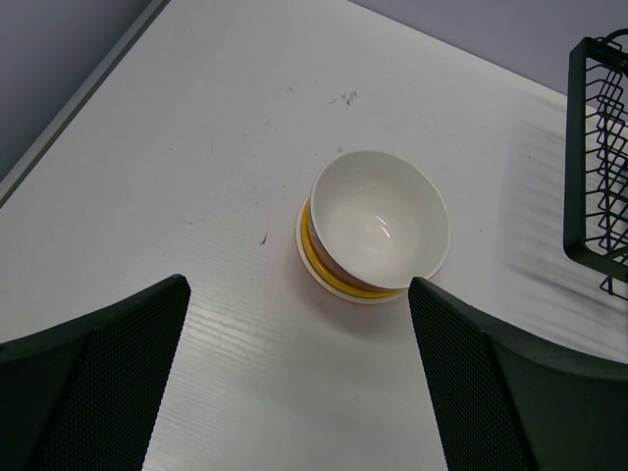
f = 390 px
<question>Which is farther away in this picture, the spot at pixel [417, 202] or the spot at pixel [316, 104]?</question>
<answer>the spot at pixel [316, 104]</answer>
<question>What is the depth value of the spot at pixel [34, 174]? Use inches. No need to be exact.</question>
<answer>14 in</answer>
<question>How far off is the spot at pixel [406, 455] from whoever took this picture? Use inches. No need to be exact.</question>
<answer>13 in</answer>
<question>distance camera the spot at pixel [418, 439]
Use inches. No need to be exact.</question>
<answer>13 in</answer>
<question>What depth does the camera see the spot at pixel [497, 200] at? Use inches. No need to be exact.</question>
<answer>18 in</answer>
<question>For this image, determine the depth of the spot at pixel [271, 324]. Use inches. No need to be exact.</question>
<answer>13 in</answer>
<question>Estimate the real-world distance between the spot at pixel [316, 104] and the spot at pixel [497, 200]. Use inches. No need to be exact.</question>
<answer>9 in</answer>
